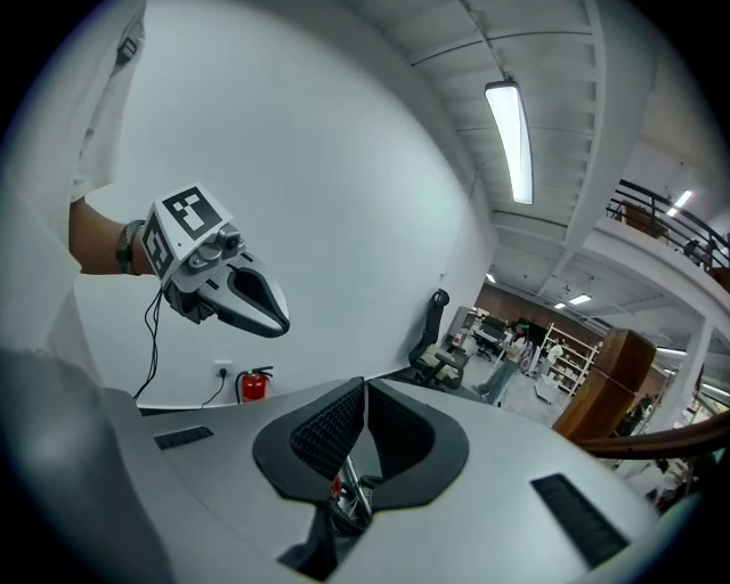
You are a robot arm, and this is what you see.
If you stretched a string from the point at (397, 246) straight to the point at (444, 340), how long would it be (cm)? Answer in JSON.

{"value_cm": 205.0}

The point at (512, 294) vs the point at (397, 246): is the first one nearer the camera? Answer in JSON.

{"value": false}

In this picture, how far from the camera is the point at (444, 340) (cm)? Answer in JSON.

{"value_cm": 257.4}

